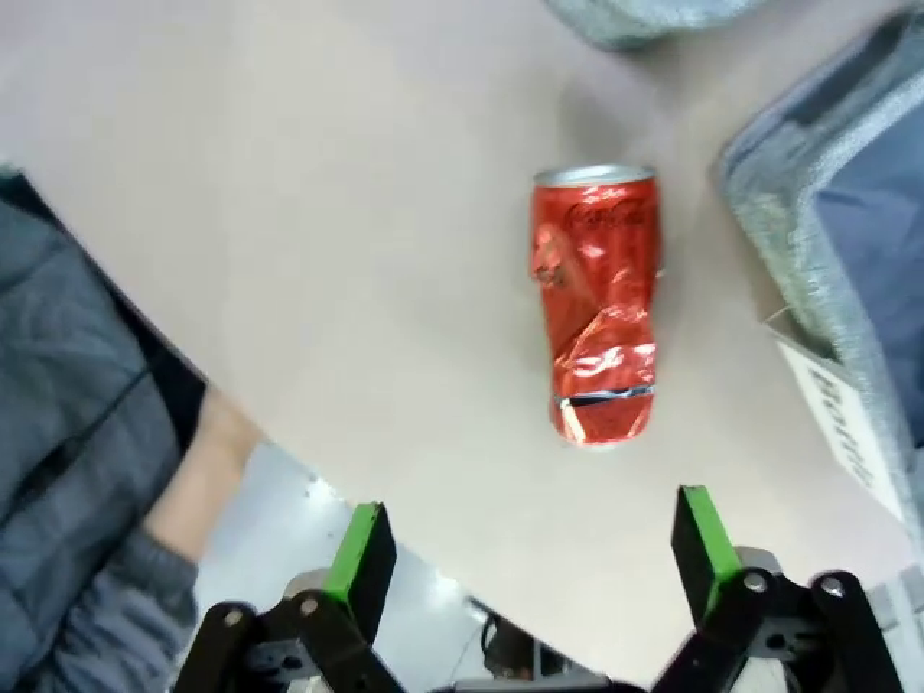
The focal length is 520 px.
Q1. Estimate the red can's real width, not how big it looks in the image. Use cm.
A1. 5 centimetres.

